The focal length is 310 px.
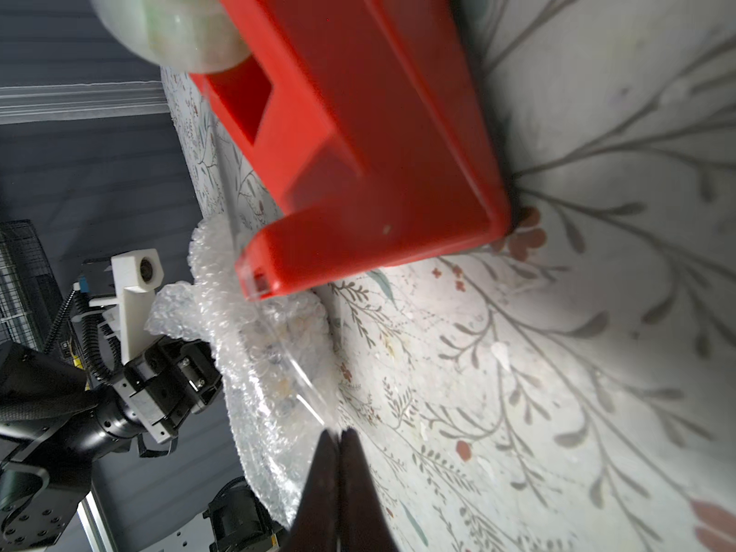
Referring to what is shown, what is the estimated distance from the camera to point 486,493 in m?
0.130

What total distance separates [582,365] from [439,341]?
0.050 m

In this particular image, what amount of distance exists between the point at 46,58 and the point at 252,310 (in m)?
0.695

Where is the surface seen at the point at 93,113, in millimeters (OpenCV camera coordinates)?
(-585, -323, 607)

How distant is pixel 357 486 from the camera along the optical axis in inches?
2.67

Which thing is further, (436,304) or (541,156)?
(436,304)

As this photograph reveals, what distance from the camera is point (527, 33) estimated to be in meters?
0.072

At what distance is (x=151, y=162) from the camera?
26.28 inches

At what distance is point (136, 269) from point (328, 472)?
9.52 inches

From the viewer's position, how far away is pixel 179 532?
437mm

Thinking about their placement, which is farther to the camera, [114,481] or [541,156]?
[114,481]

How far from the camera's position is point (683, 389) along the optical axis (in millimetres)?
70

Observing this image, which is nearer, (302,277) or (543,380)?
(302,277)

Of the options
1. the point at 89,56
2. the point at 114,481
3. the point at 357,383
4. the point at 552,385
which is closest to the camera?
the point at 552,385

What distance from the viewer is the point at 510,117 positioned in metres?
0.081

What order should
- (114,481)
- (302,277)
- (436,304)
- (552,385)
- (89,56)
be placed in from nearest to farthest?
(302,277), (552,385), (436,304), (89,56), (114,481)

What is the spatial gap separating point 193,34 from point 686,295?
122 mm

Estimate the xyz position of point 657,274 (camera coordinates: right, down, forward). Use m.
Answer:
(0.058, 0.000, 0.067)

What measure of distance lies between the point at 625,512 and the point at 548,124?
9.4 cm

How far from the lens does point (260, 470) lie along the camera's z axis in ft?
0.597

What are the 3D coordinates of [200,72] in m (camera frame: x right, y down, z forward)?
(-0.049, -0.055, 0.085)

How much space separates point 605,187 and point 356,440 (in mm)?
80

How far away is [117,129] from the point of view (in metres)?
0.635
